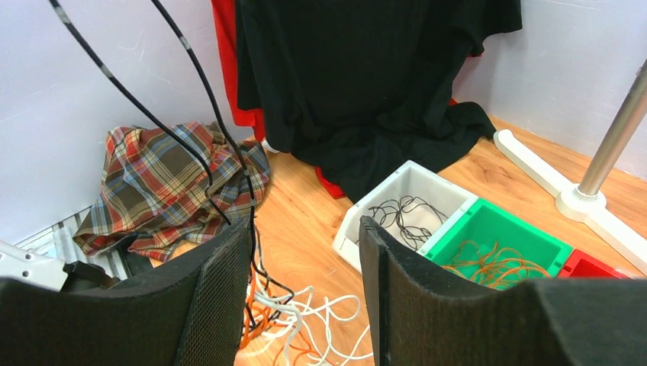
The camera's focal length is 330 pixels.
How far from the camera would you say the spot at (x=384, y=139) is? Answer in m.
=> 0.615 m
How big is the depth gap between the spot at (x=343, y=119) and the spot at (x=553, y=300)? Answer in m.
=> 0.586 m
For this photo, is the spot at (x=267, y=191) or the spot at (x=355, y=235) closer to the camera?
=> The spot at (x=355, y=235)
